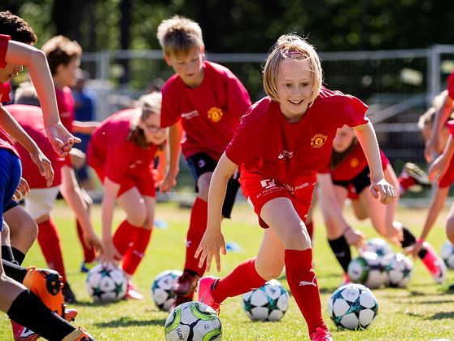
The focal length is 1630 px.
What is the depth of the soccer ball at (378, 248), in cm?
1626.8
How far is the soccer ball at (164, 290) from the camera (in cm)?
1307.1
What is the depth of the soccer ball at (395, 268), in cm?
1534.5
